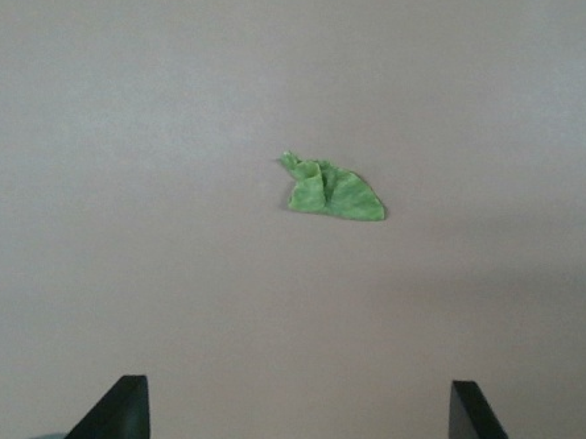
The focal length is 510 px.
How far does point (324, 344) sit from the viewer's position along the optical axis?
66.8cm

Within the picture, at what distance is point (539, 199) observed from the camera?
24.57 inches

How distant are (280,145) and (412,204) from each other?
0.597 feet

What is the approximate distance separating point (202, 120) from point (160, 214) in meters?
0.131

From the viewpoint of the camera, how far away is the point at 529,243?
0.631m

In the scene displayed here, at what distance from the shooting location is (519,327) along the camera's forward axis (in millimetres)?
644

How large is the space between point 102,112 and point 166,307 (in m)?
0.261

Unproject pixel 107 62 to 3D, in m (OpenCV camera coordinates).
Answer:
(-0.229, -0.195, 0.649)

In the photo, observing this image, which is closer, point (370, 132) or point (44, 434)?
point (370, 132)

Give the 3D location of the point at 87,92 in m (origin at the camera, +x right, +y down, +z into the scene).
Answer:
(-0.255, -0.159, 0.655)

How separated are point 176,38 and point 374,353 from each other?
0.471 metres

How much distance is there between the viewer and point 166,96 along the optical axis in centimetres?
64.8

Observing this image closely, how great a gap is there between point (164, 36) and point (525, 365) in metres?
0.624

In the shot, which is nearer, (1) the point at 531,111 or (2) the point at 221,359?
(1) the point at 531,111

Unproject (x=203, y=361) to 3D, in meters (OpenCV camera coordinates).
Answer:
(-0.116, 0.187, 0.684)

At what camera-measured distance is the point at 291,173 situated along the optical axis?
64.6 centimetres

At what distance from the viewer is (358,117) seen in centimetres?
63.1

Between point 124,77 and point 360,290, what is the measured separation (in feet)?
1.313

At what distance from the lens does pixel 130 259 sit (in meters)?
0.676

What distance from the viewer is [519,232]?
2.069 ft
